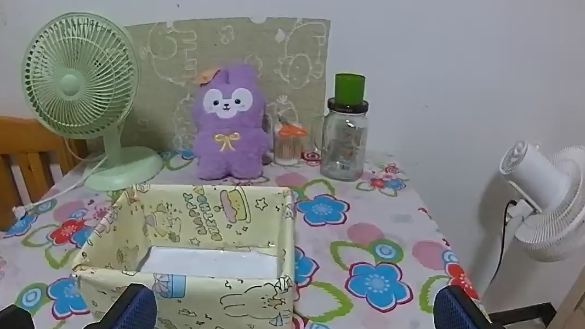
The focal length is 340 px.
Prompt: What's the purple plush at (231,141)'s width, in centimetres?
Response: 12.5 centimetres

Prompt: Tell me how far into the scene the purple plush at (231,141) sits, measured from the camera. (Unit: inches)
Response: 22.8 inches

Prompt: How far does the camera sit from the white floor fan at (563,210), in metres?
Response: 0.547 metres

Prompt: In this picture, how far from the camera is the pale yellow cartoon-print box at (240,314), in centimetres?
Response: 26.0 centimetres

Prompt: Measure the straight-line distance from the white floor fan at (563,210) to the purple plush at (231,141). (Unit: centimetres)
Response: 69.2 centimetres

